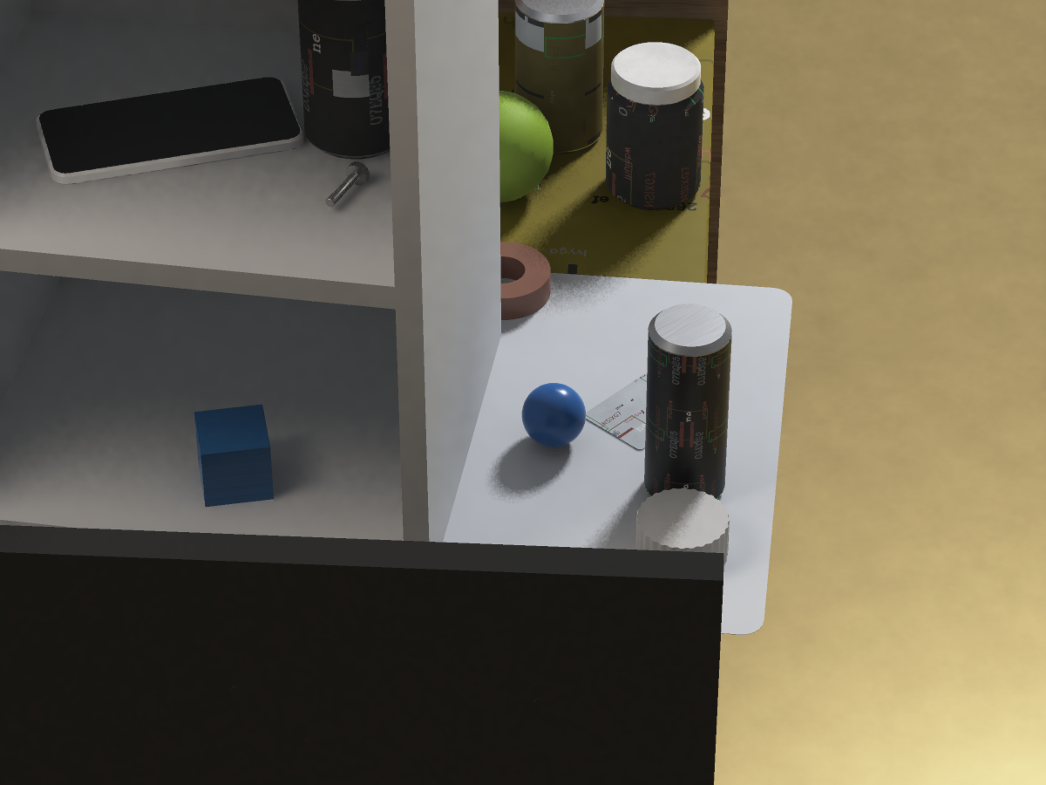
Estimate the distance from the camera to the cube seen at [234, 455]. No need to be exact. -> 7 ft
Quick one: depth of the cap seen at [682, 522]? No need to be exact. -> 7 ft
How much is the distance from the cube seen at [234, 455] to the cap seen at [682, 522]? No need to be exact. -> 1 ft
Distance of the can seen at [687, 399] from the lens? No need to be exact. -> 7 ft
